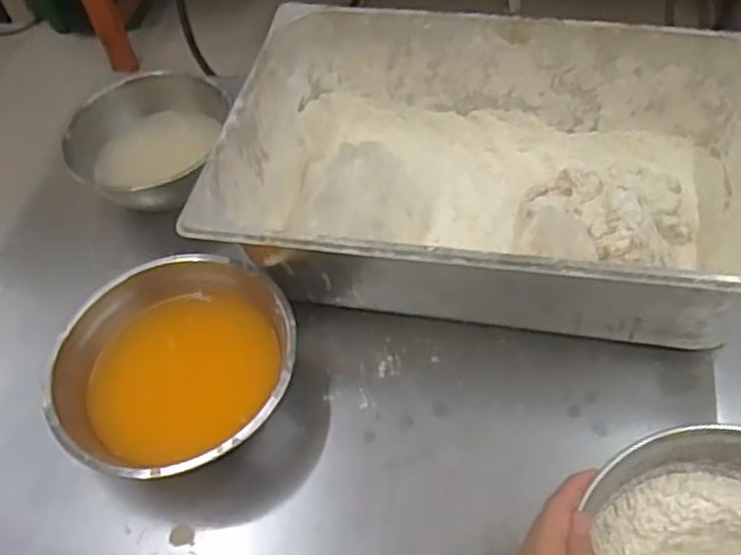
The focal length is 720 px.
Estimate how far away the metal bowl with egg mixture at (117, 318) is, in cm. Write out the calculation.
Endpoints: (46, 367), (294, 365)
Physical span ~ 22.1 cm
Span in the image = sqrt((294 - 46)**2 + (367 - 365)**2) = 248 px
Depth = focal length * physical span / span in the image = 720 * 22.1 / 248 = 64.2 cm
